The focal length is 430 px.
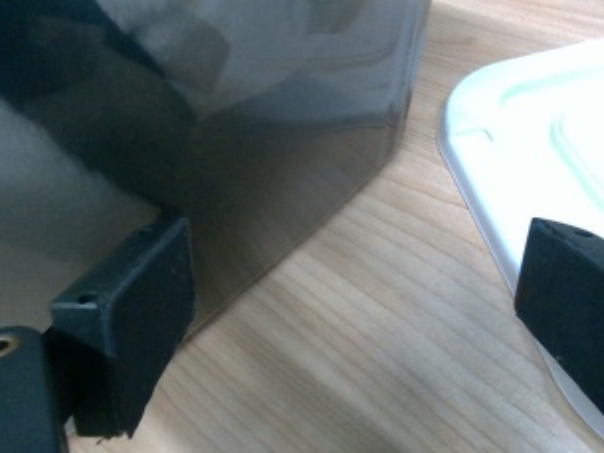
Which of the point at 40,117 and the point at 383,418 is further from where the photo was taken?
the point at 383,418

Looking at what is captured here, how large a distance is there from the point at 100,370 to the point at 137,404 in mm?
11

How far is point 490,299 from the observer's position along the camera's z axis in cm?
13.8

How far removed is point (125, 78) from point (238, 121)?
2.6cm

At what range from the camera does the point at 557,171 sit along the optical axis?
164mm

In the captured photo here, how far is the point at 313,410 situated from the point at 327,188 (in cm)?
7.2

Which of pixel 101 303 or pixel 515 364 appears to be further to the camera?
pixel 515 364

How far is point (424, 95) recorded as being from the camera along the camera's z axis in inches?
7.82

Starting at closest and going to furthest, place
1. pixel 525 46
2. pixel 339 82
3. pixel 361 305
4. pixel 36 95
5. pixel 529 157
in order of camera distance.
pixel 36 95 < pixel 339 82 < pixel 361 305 < pixel 529 157 < pixel 525 46

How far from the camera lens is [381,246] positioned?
15.6 centimetres

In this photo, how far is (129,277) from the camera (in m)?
0.07

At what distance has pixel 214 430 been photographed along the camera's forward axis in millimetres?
128

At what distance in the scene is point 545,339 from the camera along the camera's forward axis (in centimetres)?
8.6

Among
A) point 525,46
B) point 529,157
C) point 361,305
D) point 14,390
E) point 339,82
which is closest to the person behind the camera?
point 14,390

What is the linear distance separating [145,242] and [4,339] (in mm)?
26

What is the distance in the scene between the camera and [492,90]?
0.18m

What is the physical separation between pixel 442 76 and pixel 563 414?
0.501 feet

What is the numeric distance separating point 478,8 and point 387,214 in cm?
15.1

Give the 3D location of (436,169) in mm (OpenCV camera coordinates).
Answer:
(54, -23, 173)

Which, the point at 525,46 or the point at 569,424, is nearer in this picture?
the point at 569,424

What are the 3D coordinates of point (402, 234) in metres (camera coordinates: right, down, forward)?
(0.037, 0.003, 0.157)

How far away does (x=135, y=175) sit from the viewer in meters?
0.08

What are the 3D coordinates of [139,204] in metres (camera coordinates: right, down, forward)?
(-0.032, -0.004, 0.085)
